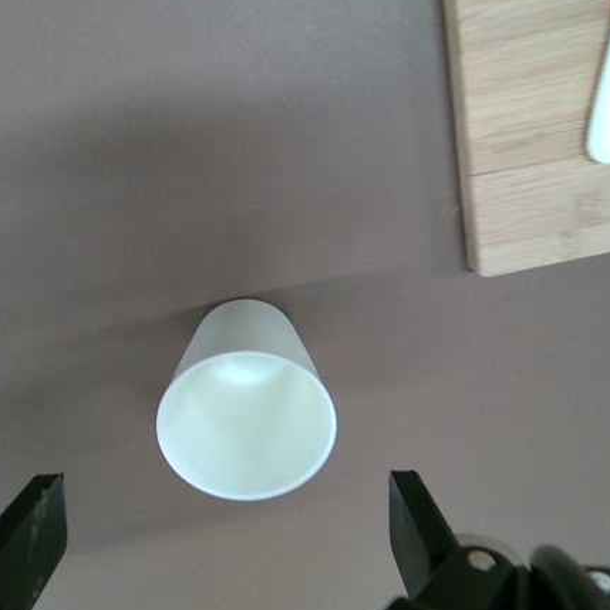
[request] To reach the wooden cutting board seen at x=531, y=2, how far do I go left or right, up or down, forward or back?
[reply] 13.0 cm right, 17.2 cm up and 9.5 cm forward
[request] How far do I shift left or right to line up with the cup seen at x=246, y=420?
[reply] 0.3 cm right
[request] Approach-axis distance from fingertips to the cup seen at x=246, y=420, please.
[reply] approximately 12.9 cm
